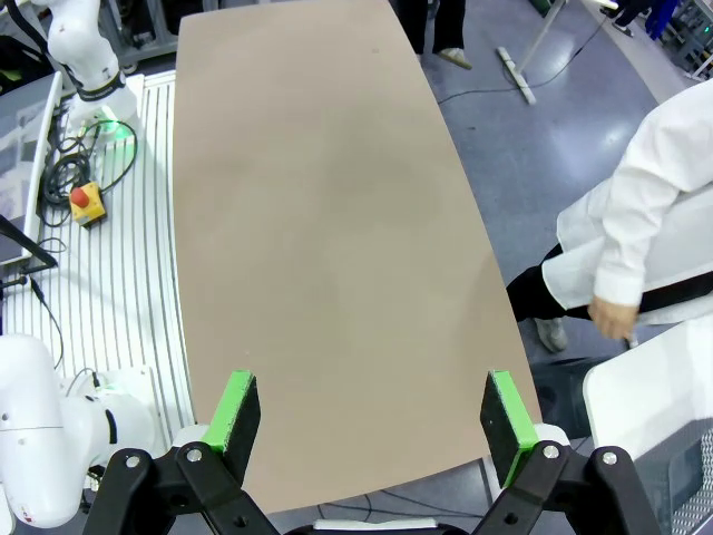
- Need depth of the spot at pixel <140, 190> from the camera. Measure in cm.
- 85.7 centimeters
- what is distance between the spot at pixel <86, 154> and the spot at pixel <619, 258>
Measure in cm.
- 120.6 centimeters
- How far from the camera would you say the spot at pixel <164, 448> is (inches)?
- 26.8 inches
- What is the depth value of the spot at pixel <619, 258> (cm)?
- 60.1 centimeters
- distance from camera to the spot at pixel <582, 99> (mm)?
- 2290 millimeters
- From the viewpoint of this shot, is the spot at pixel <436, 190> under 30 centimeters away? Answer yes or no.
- No
